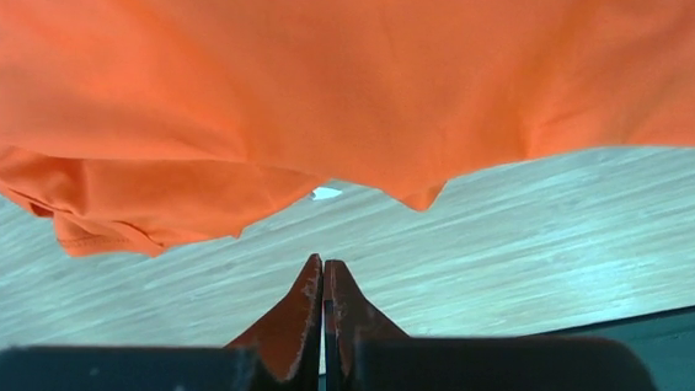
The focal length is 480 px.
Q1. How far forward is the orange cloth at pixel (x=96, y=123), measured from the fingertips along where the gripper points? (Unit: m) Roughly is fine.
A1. approx. 0.09 metres

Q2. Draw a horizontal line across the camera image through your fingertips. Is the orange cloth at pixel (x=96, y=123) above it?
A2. yes

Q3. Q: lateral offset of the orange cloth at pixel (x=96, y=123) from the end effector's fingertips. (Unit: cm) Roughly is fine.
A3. left: 11 centimetres

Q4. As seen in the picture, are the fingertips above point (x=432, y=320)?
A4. yes

